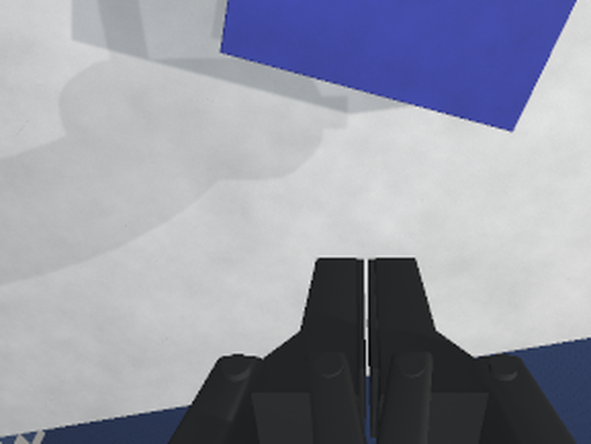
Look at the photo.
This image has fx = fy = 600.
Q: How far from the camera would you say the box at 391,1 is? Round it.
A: It's roughly 27 centimetres from the lens.
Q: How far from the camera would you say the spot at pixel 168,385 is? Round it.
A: It's roughly 51 centimetres from the lens.
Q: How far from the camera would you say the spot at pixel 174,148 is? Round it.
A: It's roughly 38 centimetres from the lens.
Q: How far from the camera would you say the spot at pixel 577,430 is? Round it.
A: It's roughly 166 centimetres from the lens.
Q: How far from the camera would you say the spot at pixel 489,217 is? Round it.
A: It's roughly 38 centimetres from the lens.
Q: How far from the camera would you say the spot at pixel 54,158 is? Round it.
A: It's roughly 39 centimetres from the lens.
